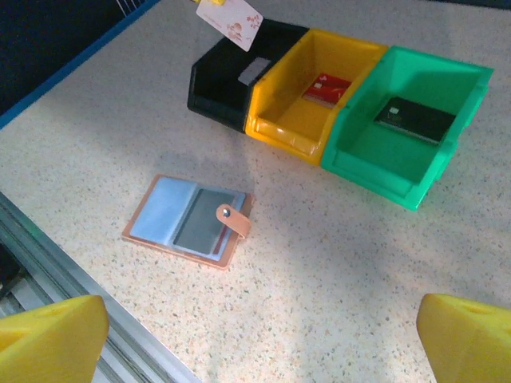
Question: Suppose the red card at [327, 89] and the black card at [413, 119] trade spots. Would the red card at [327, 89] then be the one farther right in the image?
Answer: Yes.

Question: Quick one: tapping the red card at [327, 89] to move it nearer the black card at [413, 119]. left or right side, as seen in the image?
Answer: Left.

